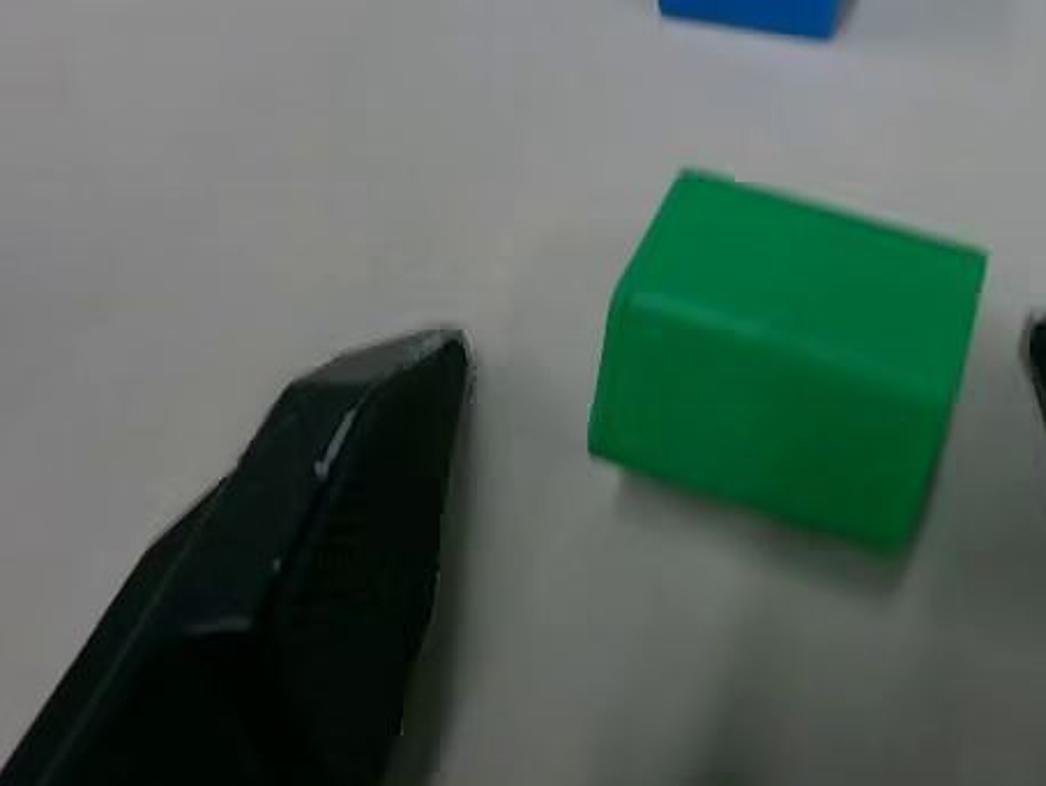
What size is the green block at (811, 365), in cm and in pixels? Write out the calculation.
Physical size ≈ 3.0 cm
Opposite edges: (611, 311), (951, 404)
Size in pixels = √((951 - 611)² + (404 - 311)²) = 352 px
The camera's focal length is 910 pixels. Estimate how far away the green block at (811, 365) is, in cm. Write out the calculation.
Depth = focal length × physical size / size in pixels = 910 × 3.0 / 352 = 7.8 cm
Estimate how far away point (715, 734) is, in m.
0.08
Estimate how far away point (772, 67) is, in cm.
14.0
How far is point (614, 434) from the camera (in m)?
0.08
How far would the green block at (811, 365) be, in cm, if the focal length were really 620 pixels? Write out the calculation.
Depth = focal length × physical size / size in pixels = 620 × 3.0 / 352 = 5.3 cm
